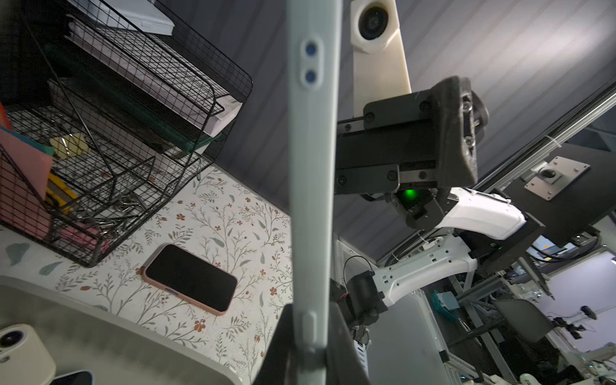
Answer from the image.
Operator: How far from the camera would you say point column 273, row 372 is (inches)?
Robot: 2.4
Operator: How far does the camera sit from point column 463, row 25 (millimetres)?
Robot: 496
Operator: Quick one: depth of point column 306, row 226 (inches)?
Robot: 2.4
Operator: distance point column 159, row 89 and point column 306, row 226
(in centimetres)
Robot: 47.1
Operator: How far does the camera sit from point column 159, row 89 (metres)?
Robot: 0.397
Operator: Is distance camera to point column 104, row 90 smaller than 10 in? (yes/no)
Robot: No
